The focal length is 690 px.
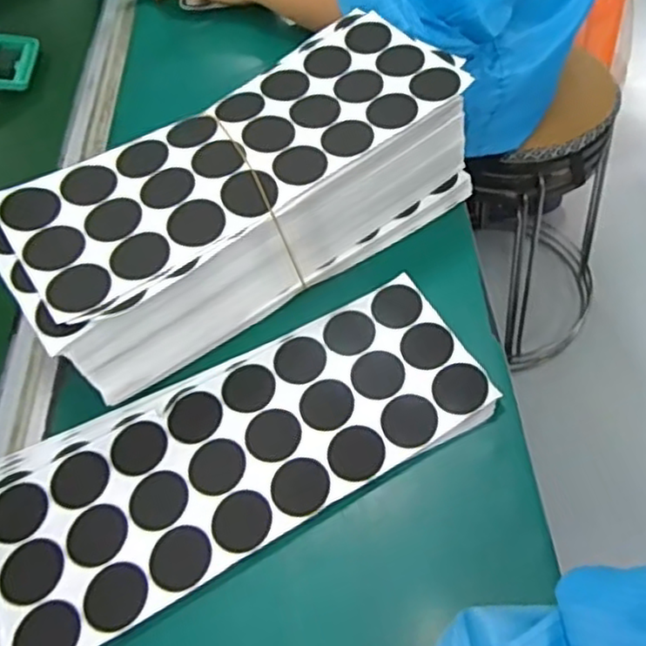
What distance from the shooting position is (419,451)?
41.4 cm

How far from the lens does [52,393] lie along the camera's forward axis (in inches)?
19.04

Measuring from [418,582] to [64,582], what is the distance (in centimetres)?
19.4

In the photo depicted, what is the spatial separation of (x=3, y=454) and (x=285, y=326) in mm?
195

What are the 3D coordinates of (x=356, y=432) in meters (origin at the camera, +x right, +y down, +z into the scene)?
(0.021, 0.066, 0.428)

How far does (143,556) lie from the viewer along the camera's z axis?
0.41 metres

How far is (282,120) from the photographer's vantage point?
0.46 metres

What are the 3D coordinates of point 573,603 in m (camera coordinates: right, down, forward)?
(0.101, 0.112, 0.281)

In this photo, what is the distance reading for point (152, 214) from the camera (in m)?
0.42

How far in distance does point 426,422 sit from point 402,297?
0.306 ft

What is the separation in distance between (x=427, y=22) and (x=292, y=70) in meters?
0.16

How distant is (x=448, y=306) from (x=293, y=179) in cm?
13.7

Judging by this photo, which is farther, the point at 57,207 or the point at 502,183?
the point at 502,183

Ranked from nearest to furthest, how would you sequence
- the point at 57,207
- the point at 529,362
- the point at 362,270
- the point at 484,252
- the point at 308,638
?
the point at 308,638
the point at 57,207
the point at 362,270
the point at 529,362
the point at 484,252

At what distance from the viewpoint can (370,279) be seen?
49.3cm

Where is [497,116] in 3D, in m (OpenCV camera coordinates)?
(0.211, -0.250, 0.798)

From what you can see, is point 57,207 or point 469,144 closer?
point 57,207

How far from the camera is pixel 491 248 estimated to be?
144.0cm

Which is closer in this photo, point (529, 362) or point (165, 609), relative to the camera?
point (165, 609)

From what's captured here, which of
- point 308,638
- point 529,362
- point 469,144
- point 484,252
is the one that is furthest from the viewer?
point 484,252

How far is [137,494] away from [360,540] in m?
0.14

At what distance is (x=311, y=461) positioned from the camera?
1.384 feet

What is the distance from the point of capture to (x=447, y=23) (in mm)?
574
